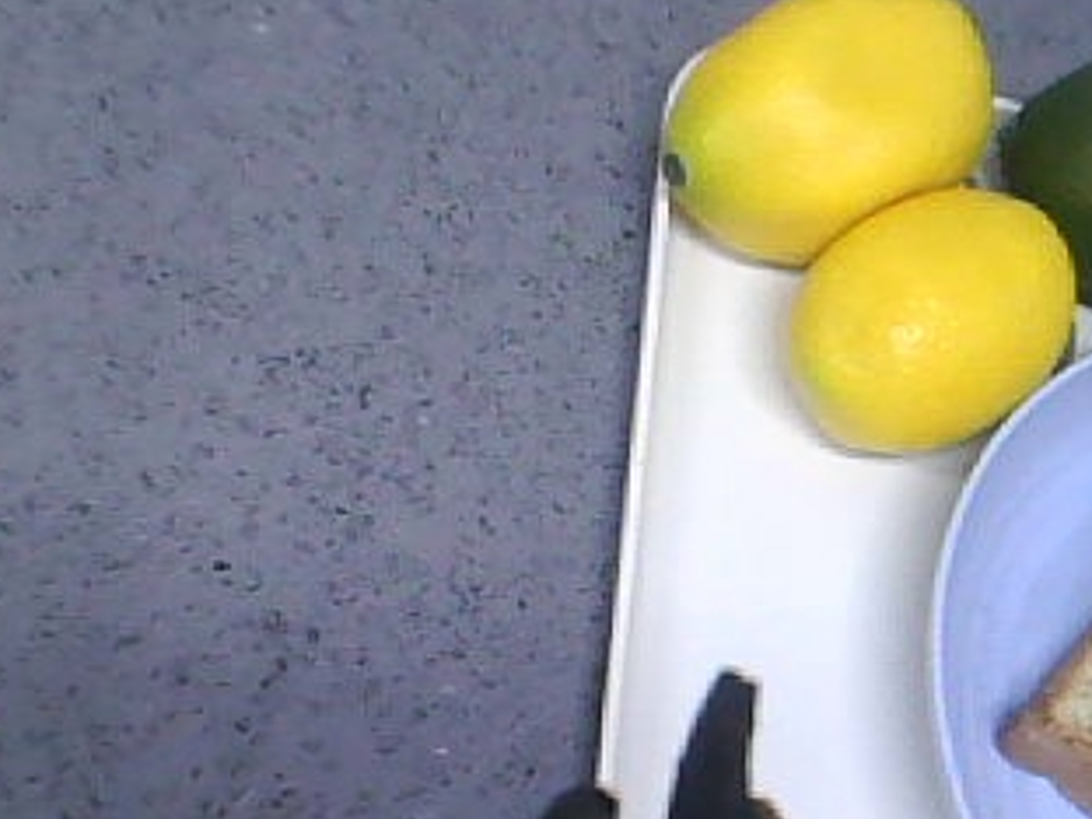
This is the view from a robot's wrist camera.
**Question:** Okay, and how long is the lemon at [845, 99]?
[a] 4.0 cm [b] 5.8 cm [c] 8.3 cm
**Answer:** c

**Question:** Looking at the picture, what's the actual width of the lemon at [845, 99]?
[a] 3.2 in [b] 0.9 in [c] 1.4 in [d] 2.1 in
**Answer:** d

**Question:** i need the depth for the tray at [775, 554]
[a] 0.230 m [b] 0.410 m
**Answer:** b

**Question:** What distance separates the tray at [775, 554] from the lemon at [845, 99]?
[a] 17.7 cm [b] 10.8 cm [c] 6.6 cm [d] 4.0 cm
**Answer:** b

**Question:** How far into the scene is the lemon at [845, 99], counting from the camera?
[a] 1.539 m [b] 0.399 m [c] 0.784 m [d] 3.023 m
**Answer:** b

